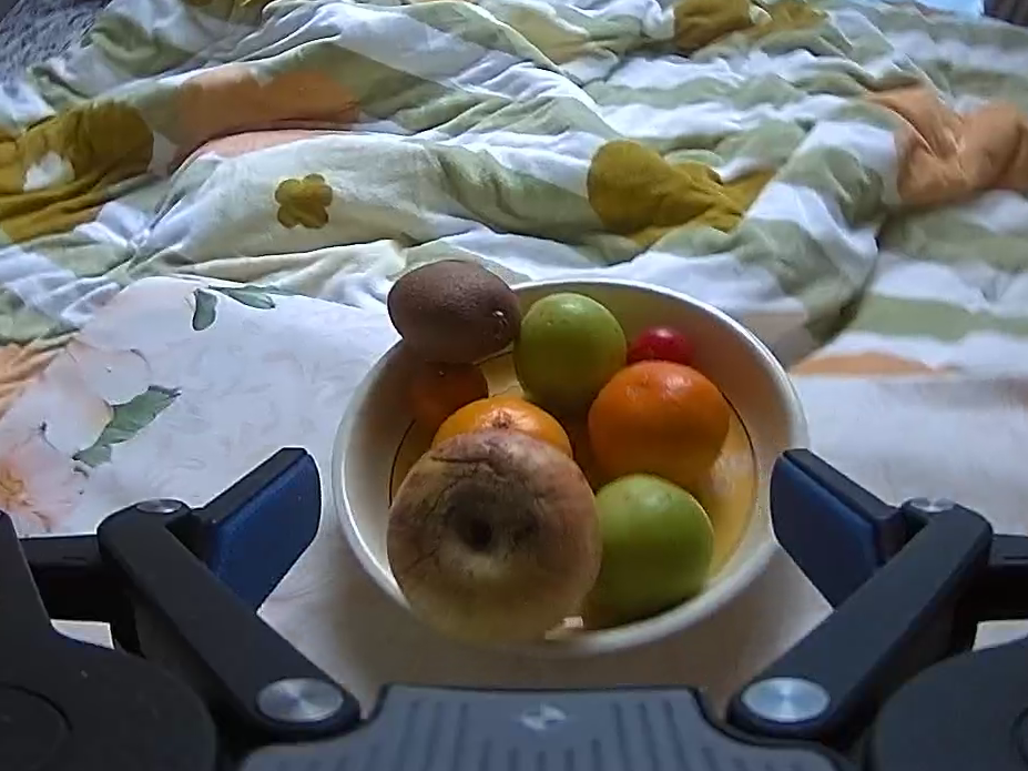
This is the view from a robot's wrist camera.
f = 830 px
<question>Would the green apple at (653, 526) have to shift left in the image to move horizontally toward the brown kiwi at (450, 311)?</question>
<answer>Yes.</answer>
<question>If you cut out the brown kiwi and the green apple and pasted them in a row keeping their left-to-right order, which would be leftmost, the green apple or the brown kiwi?</question>
<answer>The brown kiwi.</answer>
